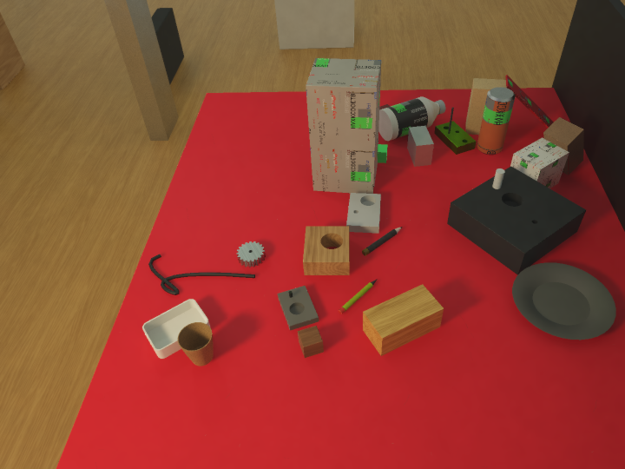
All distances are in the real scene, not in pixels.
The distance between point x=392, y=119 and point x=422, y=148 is 101 mm.
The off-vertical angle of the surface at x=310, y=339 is 89 degrees.
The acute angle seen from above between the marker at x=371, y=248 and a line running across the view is 40 degrees.
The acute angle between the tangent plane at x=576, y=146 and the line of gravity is 0 degrees.
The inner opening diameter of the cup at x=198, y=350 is 48 mm.
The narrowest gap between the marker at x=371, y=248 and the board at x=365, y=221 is 15 mm.
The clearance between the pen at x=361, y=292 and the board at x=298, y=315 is 35 mm.
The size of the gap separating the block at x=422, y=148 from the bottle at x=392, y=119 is 20 mm.
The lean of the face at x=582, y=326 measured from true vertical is 68 degrees.
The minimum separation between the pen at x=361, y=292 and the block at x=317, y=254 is 38 mm.
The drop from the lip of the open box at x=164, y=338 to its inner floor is 21 mm.
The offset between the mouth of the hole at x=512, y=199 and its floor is 20 mm.
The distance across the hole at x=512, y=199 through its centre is 37 mm.
